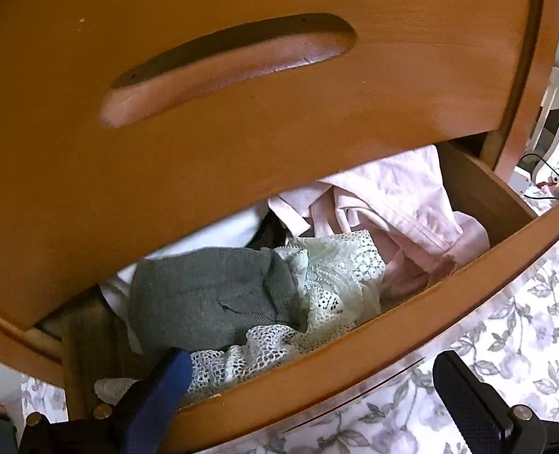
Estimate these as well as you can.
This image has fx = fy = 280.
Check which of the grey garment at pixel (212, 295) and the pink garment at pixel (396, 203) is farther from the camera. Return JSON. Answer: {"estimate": "pink garment"}
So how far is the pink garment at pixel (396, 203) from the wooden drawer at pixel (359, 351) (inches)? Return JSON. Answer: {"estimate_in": 3.9}
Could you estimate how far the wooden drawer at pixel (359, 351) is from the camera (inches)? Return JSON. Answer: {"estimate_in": 3.4}
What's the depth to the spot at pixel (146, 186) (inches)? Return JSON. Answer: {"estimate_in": 4.3}
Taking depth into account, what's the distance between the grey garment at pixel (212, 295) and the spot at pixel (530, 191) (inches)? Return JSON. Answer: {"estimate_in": 26.7}
